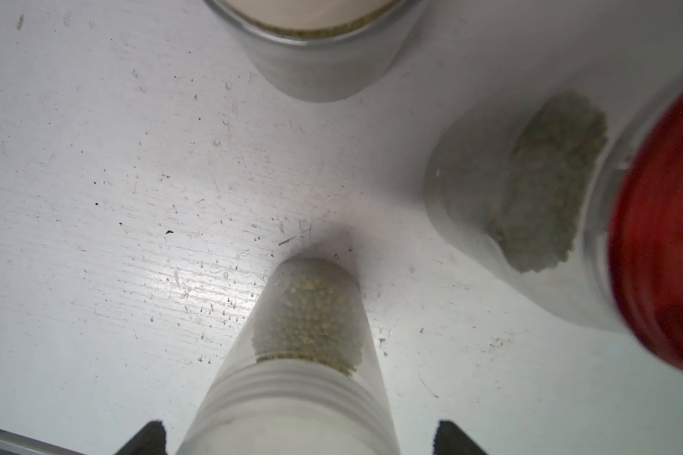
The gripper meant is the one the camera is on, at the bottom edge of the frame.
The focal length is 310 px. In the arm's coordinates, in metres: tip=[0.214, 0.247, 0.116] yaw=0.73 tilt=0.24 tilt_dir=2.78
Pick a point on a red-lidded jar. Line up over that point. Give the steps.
Red-lidded jar: at (582, 176)
Spot straight below the gripper: (318, 300)
Error right in the image ~ 0.060 m
Error up in the image ~ 0.073 m
Image right, in the arm's axes = (cos(yaw), sin(yaw)) = (cos(0.73), sin(0.73)) = (0.745, 0.667)
Image up, in the arm's axes = (-sin(yaw), cos(yaw)) = (-0.667, 0.745)
Move = error right * image right + error up * image up = 0.060 * (0.745, 0.667) + 0.073 * (-0.667, 0.745) = (-0.004, 0.094) m
Target = tip + move = (0.214, 0.247) + (-0.004, 0.094) = (0.210, 0.341) m
Distance to move = sqrt((-0.004)**2 + 0.094**2) = 0.094 m
Lined up already (within 0.02 m)? 0.094 >= 0.02, so no
